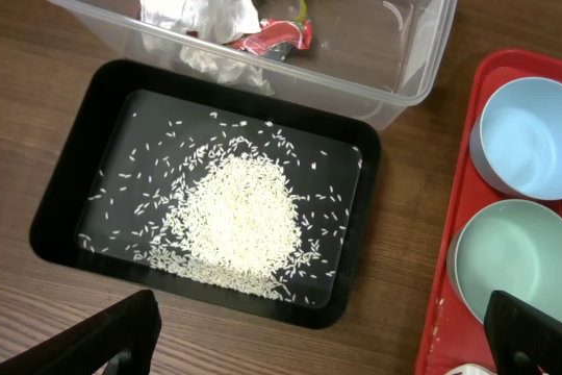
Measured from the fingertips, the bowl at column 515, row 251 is 31.1 centimeters away.
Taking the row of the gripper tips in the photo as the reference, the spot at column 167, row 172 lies above it.
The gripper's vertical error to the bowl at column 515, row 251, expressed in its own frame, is 13.3 centimeters down.
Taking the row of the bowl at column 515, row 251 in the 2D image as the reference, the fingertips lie below it.
